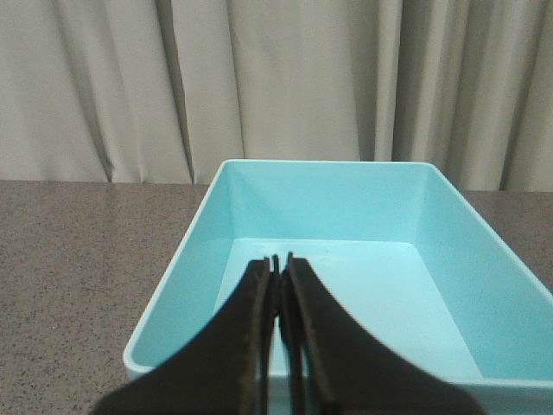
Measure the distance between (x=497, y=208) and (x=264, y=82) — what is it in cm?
38.2

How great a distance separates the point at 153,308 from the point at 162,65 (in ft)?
1.500

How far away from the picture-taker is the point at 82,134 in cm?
67.1

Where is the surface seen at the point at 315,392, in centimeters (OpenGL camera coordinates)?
(0.6, -3.1, -6.4)

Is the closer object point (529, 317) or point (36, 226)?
point (529, 317)

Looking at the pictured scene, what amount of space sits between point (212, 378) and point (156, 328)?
0.200 meters

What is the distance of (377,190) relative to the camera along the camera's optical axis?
1.588 feet

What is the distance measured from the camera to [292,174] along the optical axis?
0.484m

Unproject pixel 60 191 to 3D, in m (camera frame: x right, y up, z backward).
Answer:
(-0.337, -0.005, -0.665)

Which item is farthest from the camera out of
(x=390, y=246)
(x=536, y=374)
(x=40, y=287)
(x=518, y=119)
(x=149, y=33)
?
(x=518, y=119)

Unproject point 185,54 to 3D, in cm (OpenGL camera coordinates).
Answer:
(-12.9, 18.8, -59.9)

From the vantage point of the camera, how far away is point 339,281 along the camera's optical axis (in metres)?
0.438

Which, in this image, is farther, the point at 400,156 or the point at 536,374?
the point at 400,156

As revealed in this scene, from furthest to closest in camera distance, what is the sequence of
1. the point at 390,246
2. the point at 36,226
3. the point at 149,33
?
the point at 149,33, the point at 36,226, the point at 390,246

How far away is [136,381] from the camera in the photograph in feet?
0.204

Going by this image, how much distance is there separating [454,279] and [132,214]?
0.417 m

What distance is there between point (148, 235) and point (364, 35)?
1.320ft

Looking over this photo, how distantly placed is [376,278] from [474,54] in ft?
1.273

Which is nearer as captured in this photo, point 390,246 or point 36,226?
point 390,246

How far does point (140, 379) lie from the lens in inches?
2.48

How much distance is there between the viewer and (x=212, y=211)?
401 millimetres

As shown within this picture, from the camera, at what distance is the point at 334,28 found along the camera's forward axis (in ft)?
1.888

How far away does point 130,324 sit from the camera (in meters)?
0.381
